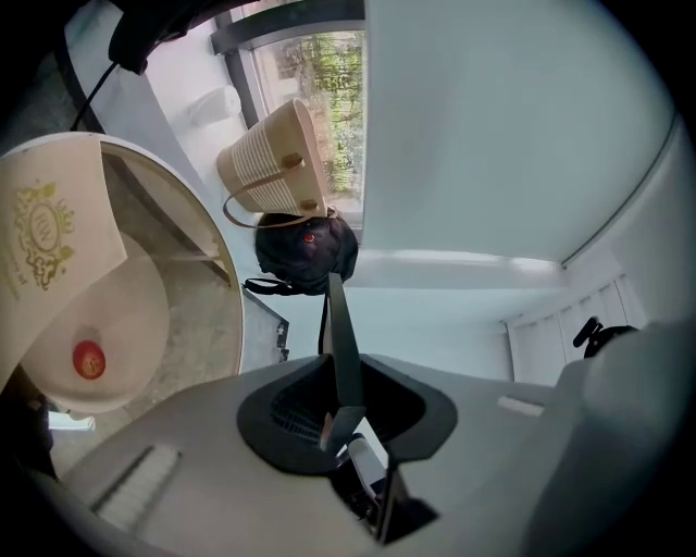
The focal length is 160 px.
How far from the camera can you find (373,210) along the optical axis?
613 mm

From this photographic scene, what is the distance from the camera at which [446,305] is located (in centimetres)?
99.8

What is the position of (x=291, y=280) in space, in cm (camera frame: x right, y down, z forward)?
(-19.4, 1.1, 55.7)

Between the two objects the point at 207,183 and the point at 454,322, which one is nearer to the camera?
the point at 207,183

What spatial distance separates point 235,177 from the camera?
1.108ft

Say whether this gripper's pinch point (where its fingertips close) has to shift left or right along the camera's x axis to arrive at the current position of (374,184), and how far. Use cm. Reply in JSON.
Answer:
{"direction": "right", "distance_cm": 8.4}

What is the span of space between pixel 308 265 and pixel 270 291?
0.951ft

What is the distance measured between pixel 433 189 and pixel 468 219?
24.7cm

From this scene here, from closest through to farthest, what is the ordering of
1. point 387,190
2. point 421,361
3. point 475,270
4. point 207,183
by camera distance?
point 207,183 < point 387,190 < point 475,270 < point 421,361

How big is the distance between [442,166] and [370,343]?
1.562 m

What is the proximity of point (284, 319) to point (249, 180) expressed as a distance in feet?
4.856

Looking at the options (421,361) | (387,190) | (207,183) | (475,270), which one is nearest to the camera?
(207,183)

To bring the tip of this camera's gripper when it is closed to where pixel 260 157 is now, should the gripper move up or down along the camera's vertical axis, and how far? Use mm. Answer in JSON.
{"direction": "up", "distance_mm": 330}

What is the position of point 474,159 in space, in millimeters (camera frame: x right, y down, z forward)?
(406, -377, 378)

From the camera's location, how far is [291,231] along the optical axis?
49.5cm

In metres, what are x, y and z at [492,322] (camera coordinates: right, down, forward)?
(1.770, 0.558, 1.591)

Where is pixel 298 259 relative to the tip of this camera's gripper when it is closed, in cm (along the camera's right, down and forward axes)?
(-15.3, -10.6, 36.3)

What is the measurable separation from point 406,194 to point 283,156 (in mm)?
423

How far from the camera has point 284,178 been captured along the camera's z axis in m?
0.363

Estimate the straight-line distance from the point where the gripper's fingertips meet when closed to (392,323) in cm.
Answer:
164.6

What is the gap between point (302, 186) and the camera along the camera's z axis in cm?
39.4

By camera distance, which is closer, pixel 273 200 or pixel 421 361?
pixel 273 200

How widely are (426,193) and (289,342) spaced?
1.726 metres

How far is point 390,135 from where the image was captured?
36.4cm

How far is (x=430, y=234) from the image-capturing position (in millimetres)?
713

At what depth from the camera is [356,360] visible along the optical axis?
0.099 metres
